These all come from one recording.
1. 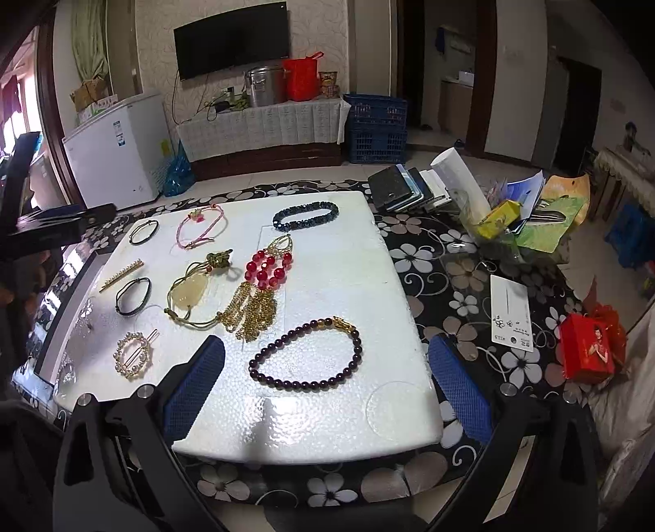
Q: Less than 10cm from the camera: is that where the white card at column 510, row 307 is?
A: No.
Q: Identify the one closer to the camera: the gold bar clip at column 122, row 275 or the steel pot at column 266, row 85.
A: The gold bar clip.
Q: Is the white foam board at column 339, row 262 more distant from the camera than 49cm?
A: No.
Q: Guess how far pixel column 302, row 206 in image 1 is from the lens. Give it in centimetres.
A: 27.7cm.
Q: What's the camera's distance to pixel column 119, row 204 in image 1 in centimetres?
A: 145.3cm.
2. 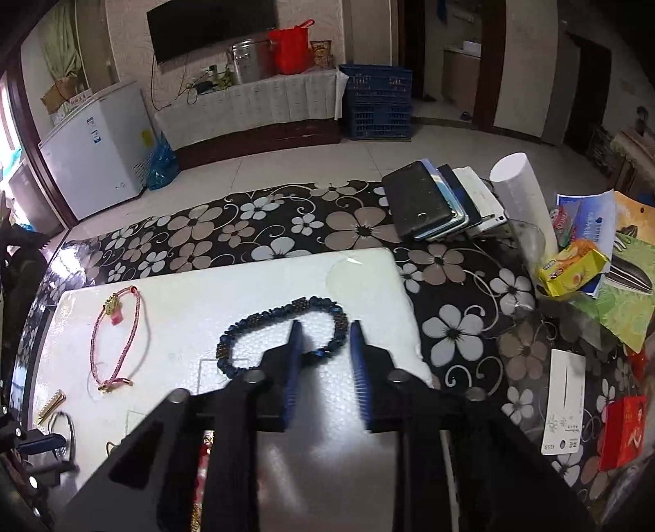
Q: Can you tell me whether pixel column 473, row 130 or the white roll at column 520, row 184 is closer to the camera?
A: The white roll at column 520, row 184.
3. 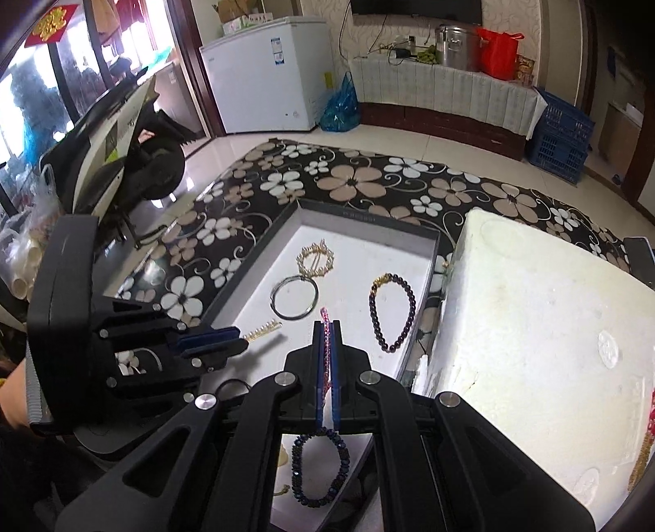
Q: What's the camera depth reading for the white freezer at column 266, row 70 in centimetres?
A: 118.6cm.
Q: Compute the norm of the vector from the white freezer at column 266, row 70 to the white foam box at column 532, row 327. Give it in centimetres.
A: 174.2cm.
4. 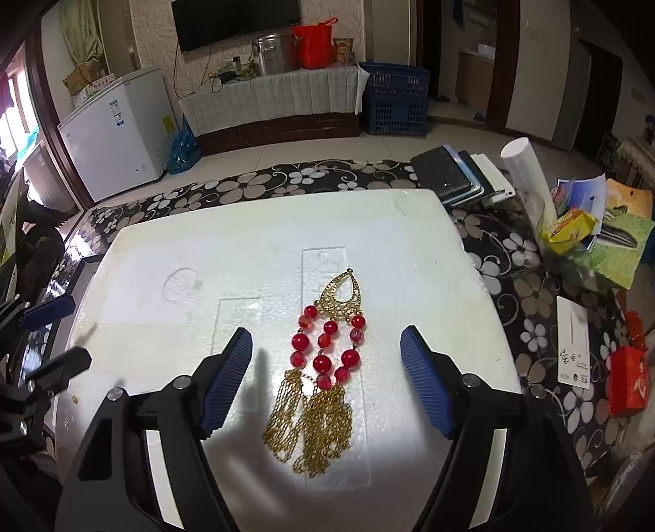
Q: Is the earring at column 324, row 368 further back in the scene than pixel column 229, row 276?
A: No.
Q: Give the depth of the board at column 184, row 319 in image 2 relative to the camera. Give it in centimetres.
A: 13.9cm.
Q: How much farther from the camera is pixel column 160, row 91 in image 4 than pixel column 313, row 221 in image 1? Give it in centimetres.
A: 94.3cm.
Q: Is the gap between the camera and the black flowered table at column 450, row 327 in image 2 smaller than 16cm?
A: No.
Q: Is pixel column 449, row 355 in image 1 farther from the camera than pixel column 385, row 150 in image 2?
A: No.
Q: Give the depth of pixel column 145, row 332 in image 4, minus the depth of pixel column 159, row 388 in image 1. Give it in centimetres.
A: 7.2cm.
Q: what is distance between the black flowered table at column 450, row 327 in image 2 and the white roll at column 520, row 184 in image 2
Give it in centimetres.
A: 15.6cm.
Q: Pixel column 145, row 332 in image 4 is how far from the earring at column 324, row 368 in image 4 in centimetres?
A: 12.3cm.
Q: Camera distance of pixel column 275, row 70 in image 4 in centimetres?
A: 115.2cm.
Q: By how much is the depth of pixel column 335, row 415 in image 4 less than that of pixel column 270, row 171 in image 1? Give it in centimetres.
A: 157.2cm.
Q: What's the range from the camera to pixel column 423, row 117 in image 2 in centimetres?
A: 180.2cm.
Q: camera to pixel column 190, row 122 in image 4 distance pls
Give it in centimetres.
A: 130.4cm.
